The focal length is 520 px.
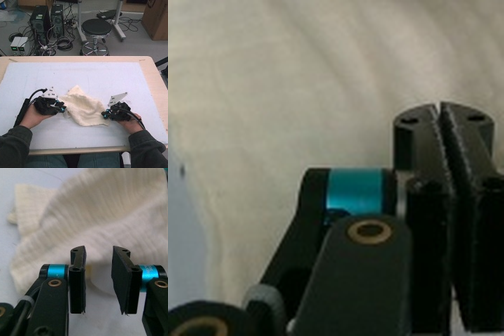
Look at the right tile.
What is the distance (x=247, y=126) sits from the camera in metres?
0.118

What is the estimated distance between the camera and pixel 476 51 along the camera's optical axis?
102mm

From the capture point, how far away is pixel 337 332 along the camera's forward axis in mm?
53

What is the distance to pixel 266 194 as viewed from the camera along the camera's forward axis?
0.104m

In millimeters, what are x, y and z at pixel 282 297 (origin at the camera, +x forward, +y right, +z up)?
(70, -7, -17)

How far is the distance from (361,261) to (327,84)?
49mm

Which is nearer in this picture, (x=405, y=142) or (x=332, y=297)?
(x=332, y=297)

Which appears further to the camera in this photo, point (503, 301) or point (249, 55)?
point (249, 55)

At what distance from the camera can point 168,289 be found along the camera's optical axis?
0.362 ft

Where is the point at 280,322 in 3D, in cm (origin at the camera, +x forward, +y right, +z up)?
(6.7, -0.7, -1.9)

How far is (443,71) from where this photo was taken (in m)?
0.101

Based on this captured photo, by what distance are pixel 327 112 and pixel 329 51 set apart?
0.049ft

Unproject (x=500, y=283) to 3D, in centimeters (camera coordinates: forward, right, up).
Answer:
(7.5, 2.4, -1.7)

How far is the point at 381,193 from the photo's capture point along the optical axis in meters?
0.077

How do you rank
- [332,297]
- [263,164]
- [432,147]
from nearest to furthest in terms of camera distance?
[332,297]
[432,147]
[263,164]

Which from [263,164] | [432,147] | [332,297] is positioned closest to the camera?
[332,297]

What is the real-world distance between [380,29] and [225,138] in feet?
0.138

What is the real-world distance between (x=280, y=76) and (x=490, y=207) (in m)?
0.062

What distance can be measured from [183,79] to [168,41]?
1.2cm

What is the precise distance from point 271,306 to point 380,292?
0.052 ft

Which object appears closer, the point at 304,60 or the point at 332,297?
the point at 332,297

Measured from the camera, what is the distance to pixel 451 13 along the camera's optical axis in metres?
0.106

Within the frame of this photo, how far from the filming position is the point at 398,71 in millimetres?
101
